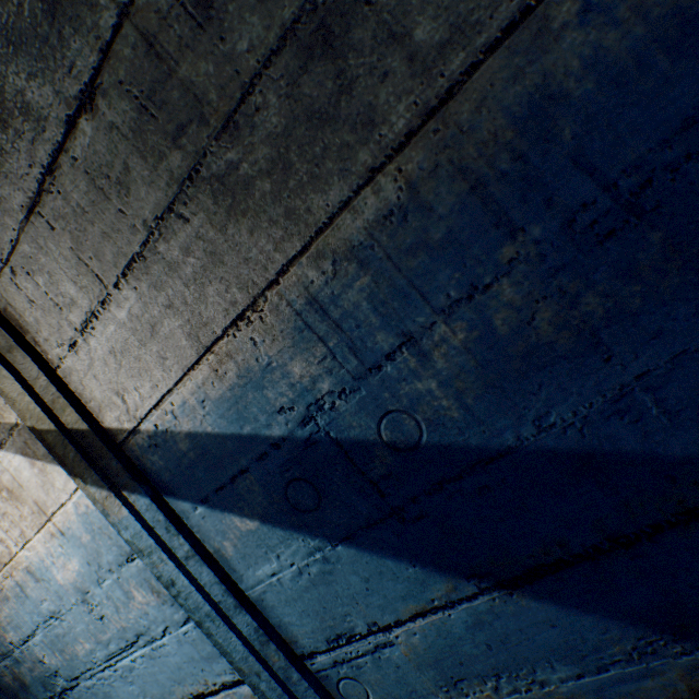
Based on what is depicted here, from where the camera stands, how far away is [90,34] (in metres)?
0.83

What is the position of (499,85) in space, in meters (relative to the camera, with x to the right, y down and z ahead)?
(0.28, -0.49, 0.65)

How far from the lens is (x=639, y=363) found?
699mm

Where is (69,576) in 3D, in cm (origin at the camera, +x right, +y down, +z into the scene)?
(-121, 98, 151)

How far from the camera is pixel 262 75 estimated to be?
30.3 inches

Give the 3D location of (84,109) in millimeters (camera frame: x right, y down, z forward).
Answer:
(-682, -618, 900)

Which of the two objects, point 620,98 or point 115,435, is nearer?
point 620,98

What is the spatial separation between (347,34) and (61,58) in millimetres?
730

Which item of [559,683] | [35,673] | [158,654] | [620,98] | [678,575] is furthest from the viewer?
[35,673]

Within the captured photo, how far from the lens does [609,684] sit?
895 millimetres

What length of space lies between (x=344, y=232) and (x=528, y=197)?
1.25 feet

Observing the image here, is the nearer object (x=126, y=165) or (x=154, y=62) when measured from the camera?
(x=154, y=62)

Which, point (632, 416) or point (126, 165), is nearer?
point (632, 416)

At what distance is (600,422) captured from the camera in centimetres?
75

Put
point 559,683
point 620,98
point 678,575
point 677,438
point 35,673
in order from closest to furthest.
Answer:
point 620,98, point 677,438, point 678,575, point 559,683, point 35,673

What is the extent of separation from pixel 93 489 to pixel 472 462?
1254 mm

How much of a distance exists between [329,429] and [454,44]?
879 millimetres

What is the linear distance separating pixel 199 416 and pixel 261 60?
3.04 feet

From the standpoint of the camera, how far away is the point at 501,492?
0.85 m

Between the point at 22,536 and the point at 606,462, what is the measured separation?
222 centimetres

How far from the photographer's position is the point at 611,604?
0.84 meters

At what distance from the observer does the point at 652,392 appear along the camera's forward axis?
0.71 m

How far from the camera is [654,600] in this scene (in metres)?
0.81
